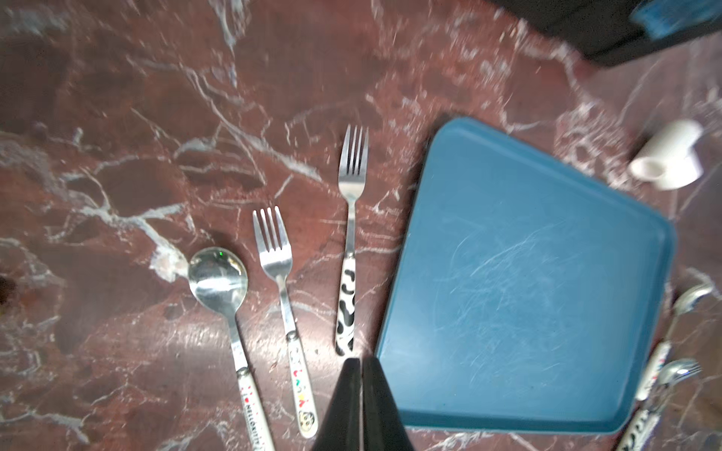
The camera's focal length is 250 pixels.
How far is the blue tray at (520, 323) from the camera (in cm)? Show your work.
True size ≈ 27.4 cm
Edge pixels: (492, 429), (561, 163)
Apparent size = √((561 - 492)² + (429 - 163)²) = 275 px
Depth = focal length × true size / apparent size = 250 × 27.4 / 275 = 24.9 cm
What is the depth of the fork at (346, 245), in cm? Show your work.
True size ≈ 18.0 cm
Edge pixels: (338, 354), (356, 127)
Apparent size = √((356 - 338)² + (354 - 127)²) = 228 px
Depth = focal length × true size / apparent size = 250 × 18.0 / 228 = 19.7 cm
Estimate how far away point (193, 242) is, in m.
0.183
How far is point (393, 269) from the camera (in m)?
0.231
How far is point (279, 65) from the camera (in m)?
0.190
